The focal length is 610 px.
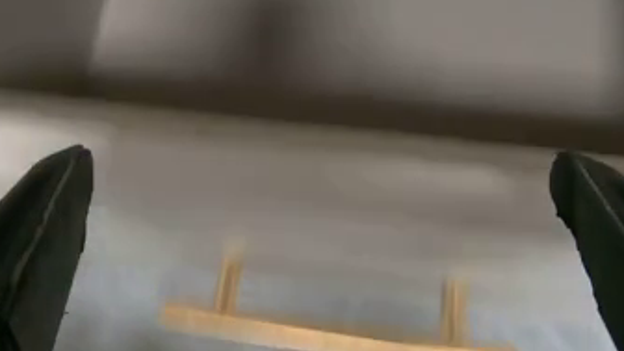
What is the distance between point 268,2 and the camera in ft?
1.177

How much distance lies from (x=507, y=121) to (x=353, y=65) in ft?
0.295

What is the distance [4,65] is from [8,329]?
0.725ft

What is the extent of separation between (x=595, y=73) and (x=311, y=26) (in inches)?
6.19

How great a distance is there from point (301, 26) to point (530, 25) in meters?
0.127

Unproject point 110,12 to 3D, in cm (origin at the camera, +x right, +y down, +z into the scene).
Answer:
(-12.2, -9.9, 36.1)

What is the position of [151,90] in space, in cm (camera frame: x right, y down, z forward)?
(-9.5, -5.0, 35.2)

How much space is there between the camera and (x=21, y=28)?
0.913 ft

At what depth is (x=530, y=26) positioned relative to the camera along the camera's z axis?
1.116 ft

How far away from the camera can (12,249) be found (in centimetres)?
9.2

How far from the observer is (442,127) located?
33.8 centimetres

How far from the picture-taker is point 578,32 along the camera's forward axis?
33.7 centimetres

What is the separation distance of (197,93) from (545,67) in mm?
194

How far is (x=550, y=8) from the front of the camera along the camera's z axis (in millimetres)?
340

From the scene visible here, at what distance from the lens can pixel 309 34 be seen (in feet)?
1.160

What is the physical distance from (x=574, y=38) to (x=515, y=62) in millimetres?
34

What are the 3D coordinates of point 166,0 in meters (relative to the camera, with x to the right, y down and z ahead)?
(-0.088, -0.105, 0.361)

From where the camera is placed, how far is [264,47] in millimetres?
354
